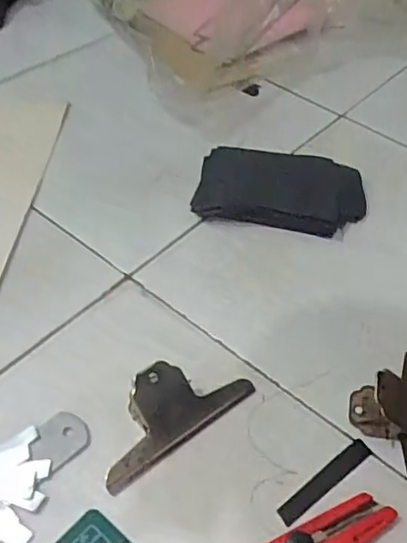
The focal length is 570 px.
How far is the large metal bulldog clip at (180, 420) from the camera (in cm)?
46.9
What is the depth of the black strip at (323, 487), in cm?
45.7
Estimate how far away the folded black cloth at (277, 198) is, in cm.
66.6
